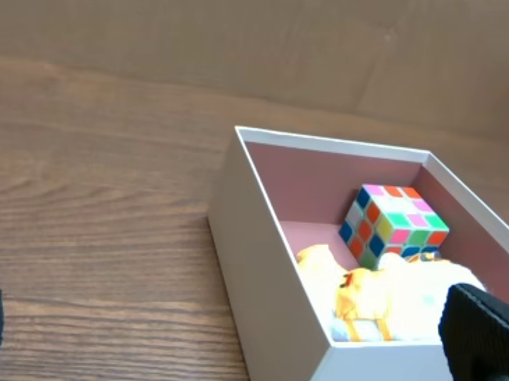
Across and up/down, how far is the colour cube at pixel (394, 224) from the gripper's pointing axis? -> 0.135 meters to the right / 0.146 meters down
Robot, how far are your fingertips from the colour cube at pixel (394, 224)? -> 0.295 meters
